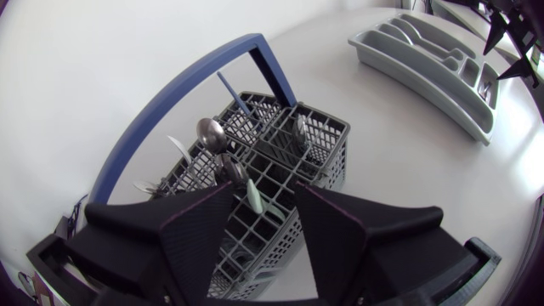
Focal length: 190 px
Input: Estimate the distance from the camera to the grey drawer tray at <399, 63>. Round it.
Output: Looking through the camera, the grey drawer tray at <399, 63> is about 27 cm away.
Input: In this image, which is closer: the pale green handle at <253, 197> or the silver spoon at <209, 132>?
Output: Looking at the pale green handle at <253, 197> and the silver spoon at <209, 132>, the camera sits closer to the pale green handle.
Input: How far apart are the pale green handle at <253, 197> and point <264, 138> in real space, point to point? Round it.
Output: A straight line from the pale green handle at <253, 197> to point <264, 138> would be 7 cm long.
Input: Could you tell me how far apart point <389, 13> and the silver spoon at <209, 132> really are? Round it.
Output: In the real scene, point <389, 13> and the silver spoon at <209, 132> are separated by 77 cm, point to point.
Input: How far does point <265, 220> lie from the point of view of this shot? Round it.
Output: The distance from the camera to point <265, 220> comes out to 14 cm.
